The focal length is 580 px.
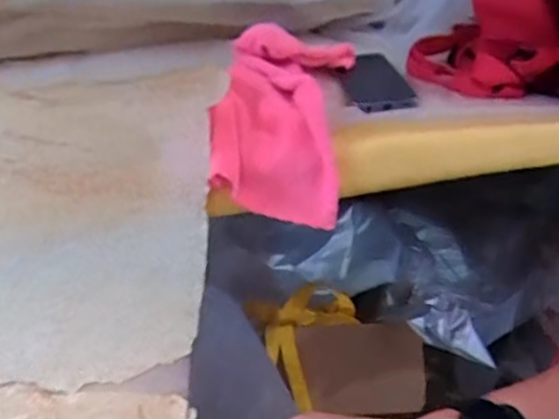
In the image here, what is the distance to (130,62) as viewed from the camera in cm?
76.2

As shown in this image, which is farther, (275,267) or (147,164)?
(275,267)

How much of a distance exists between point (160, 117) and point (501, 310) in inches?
25.01

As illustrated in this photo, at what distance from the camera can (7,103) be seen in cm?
56.9

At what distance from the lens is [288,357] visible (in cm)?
79.9

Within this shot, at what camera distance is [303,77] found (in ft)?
1.999

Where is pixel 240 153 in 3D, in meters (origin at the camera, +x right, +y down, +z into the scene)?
(-0.037, -0.054, 0.554)

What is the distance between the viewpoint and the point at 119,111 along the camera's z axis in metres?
0.561

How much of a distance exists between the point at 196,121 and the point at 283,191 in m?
0.108

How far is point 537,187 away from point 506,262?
0.175 meters

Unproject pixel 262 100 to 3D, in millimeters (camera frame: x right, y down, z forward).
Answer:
(-18, -116, 615)

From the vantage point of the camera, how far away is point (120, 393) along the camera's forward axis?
473 millimetres

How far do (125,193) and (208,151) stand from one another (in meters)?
0.090

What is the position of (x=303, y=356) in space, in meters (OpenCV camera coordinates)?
(0.033, 0.204, 0.799)

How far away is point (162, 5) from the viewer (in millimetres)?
759

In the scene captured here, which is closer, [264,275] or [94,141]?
[94,141]

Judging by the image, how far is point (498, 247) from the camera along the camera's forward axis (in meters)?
1.002

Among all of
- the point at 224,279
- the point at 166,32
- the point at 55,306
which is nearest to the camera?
the point at 55,306

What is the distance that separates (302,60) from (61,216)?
0.324 metres

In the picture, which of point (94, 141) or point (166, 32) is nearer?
point (94, 141)

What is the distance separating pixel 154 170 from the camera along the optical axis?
549mm

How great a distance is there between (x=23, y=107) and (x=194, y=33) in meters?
0.293

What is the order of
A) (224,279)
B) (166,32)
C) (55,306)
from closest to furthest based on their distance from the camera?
(55,306), (166,32), (224,279)
